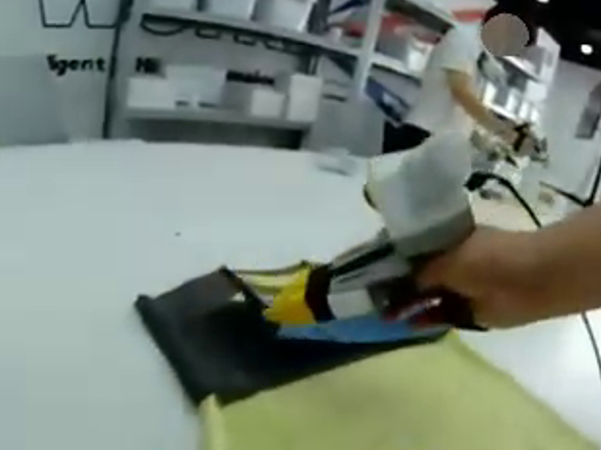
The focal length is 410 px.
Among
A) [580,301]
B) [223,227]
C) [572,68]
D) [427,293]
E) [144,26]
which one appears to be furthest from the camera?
[572,68]

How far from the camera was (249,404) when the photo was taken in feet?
0.990

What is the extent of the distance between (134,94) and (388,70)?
2.324m

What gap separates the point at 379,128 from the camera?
8.496 ft

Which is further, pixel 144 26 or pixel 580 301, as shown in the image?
pixel 144 26

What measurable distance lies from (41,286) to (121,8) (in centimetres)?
244.7

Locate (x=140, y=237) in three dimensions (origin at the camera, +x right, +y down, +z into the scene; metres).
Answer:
(-0.218, 0.014, 0.534)

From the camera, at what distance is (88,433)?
0.770ft

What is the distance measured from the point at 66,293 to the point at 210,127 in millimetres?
2507

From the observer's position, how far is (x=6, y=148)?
82.6 cm

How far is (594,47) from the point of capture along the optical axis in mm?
4059

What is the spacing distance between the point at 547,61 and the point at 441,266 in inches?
208.92

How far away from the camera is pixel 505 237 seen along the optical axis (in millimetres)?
264

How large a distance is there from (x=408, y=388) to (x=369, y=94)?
3.454 m

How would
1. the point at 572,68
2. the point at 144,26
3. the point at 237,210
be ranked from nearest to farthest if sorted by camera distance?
the point at 237,210
the point at 144,26
the point at 572,68

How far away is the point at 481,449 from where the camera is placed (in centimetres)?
29.9

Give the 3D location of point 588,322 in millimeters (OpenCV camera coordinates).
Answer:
(534, 160, 609)

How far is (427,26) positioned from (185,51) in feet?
6.896

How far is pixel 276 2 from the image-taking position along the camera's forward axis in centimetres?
211.8

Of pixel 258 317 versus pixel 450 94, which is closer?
pixel 258 317

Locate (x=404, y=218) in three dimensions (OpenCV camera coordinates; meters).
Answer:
(0.070, -0.006, 0.274)

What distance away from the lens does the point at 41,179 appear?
0.671 m

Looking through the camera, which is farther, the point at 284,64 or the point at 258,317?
the point at 284,64
